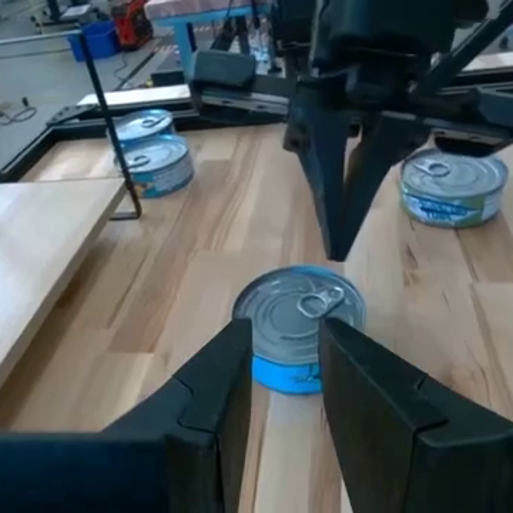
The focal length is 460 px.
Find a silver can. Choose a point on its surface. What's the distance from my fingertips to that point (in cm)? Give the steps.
Where the fingertips would meet: pixel (291, 341), depth ~ 11.0 cm
Silver can: pixel (452, 184), depth ~ 38.0 cm
Ahead = object depth - fingertip depth = 38.0 - 11.0 = 27.0 cm
Right of the fingertips ~ 15.9 cm
Down from the fingertips ~ -8.2 cm
Distance = sqrt(ahead**2 + right**2 + down**2) = sqrt(27.0**2 + 15.9**2 + (-8.2)**2) = 32.4 cm
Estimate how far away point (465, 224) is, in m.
0.380
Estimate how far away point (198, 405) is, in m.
0.064
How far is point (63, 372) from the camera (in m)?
0.330
